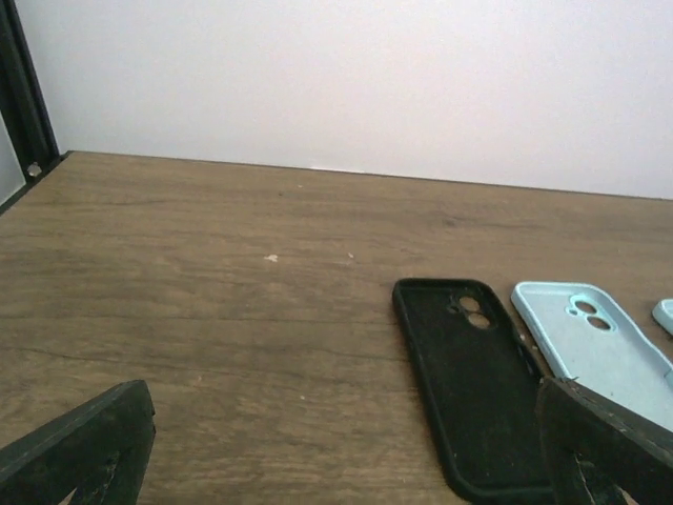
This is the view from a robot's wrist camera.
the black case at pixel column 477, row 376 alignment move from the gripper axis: 81 millimeters right / 96 millimeters down
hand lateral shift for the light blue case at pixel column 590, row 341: 171 millimeters right
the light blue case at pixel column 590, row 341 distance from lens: 281 millimeters
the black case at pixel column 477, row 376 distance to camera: 244 millimeters
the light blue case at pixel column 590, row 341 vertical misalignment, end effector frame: 100 millimeters down
